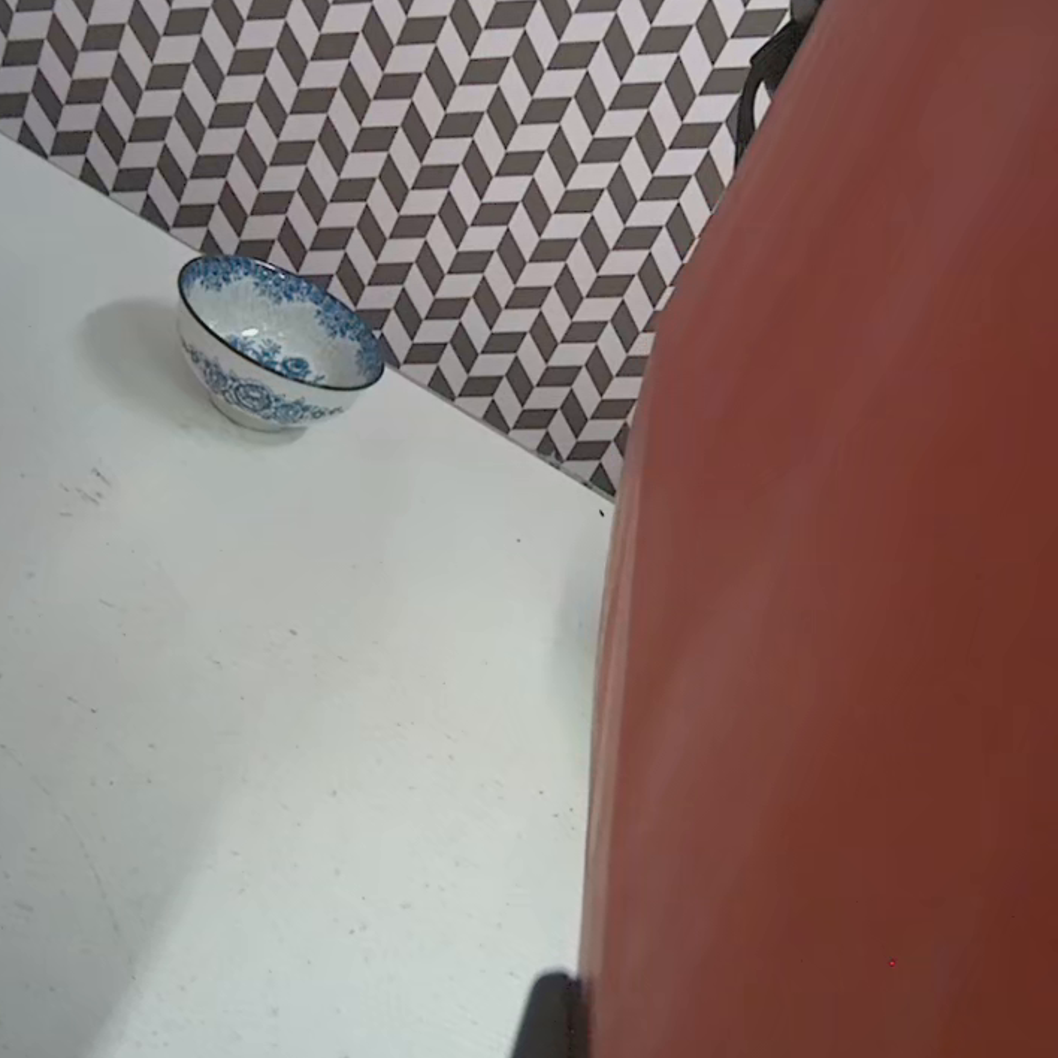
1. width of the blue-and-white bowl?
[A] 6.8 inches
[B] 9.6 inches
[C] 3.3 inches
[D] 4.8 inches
[D] 4.8 inches
